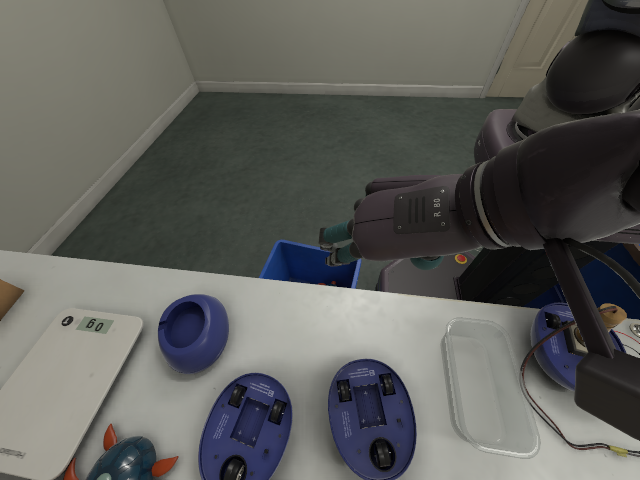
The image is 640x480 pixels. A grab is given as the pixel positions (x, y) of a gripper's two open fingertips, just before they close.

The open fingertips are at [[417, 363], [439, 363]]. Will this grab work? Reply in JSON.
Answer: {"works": false, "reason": "finger_hits_object"}

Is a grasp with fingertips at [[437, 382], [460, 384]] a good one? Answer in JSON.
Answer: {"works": true}

